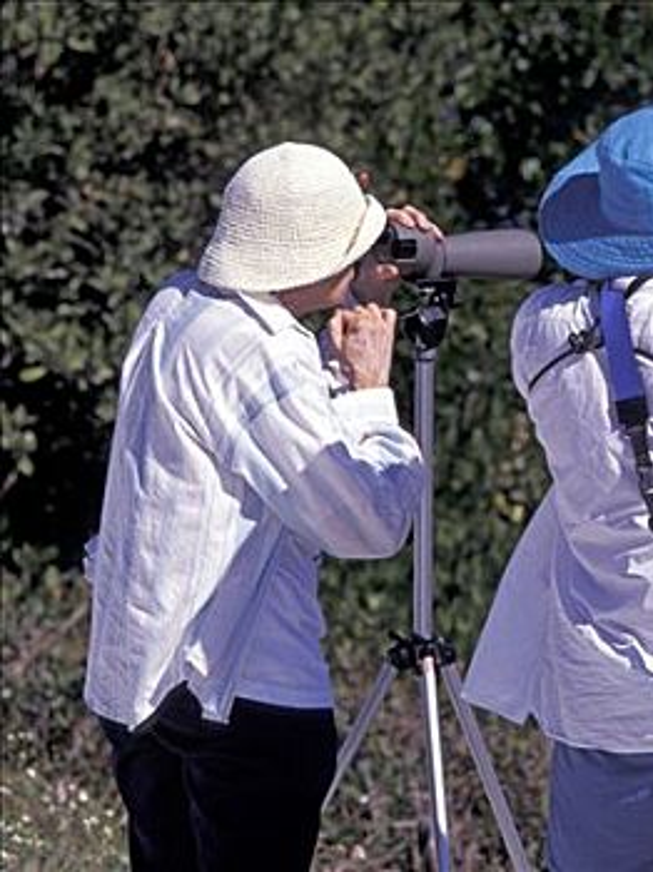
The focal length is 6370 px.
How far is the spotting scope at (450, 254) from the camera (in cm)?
1018.7
